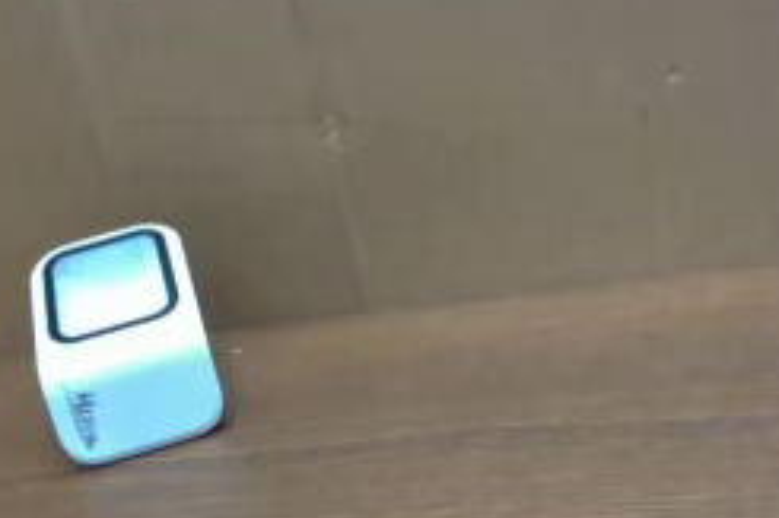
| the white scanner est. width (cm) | 9.1 |
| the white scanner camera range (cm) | 53.3 |
